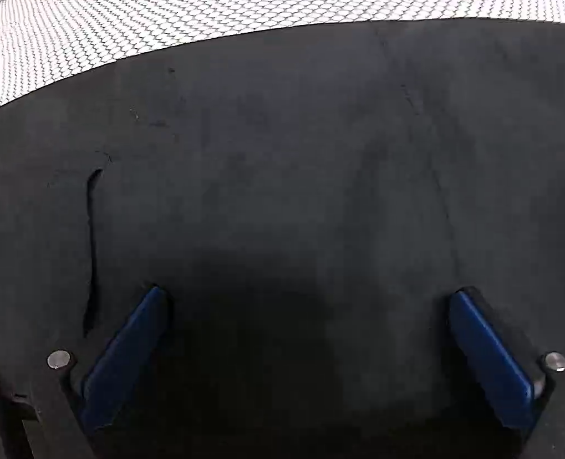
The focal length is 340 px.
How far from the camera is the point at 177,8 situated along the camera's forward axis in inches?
10.55

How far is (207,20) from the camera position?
10.01 inches

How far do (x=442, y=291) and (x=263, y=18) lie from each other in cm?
24.7

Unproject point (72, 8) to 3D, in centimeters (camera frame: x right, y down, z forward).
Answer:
(-27.3, -26.5, 30.4)

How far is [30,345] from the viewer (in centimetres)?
14.1

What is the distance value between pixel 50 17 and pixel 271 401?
485 millimetres

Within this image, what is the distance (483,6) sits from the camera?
24.5 cm

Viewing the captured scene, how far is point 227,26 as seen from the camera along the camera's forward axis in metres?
0.247

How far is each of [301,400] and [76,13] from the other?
1.462ft

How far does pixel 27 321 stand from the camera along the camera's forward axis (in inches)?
5.78

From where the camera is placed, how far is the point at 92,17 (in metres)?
0.283

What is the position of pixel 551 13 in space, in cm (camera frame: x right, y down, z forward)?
(30.5, -23.9, 24.0)

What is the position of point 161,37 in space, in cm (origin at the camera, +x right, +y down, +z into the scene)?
(-10.7, -16.1, 24.9)

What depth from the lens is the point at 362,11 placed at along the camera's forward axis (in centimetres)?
24.5

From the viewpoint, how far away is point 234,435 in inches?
4.89
